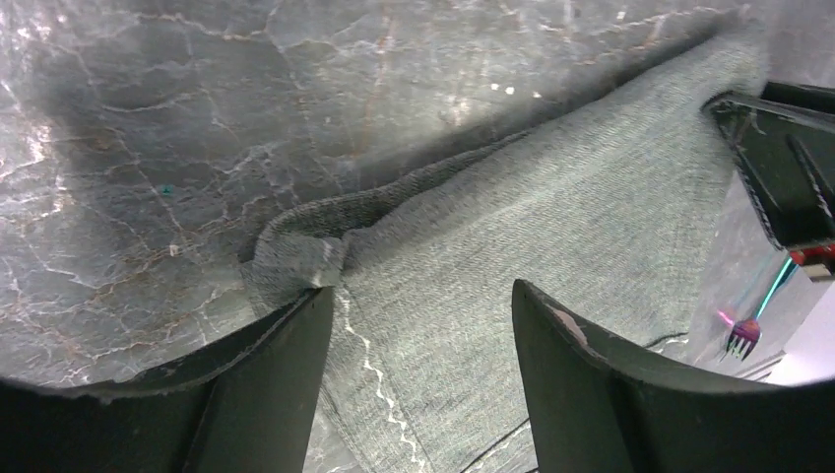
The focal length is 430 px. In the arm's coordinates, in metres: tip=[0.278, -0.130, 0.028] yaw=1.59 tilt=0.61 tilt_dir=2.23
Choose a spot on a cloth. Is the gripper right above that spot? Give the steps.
Cloth: at (581, 212)
Where the gripper would land: (401, 271)
Offset right in the picture ≈ 0.096 m
Offset up in the picture ≈ -0.001 m
Picture right, in the arm's axes = (cos(yaw), sin(yaw)) = (cos(1.59), sin(1.59)) = (-0.019, 1.000)
Picture up, in the arm's axes = (-sin(yaw), cos(yaw)) = (-1.000, -0.019)
Move = offset right × picture right + offset up × picture up = 0.096 × (-0.019, 1.000) + (-0.001) × (-1.000, -0.019) = (-0.001, 0.096) m
Goal = tip + move = (0.278, -0.130) + (-0.001, 0.096) = (0.277, -0.034) m
Distance to move = √((-0.001)² + 0.096²) = 0.096 m
Lined up (within 0.02 m)? 0.096 ≥ 0.02, so no
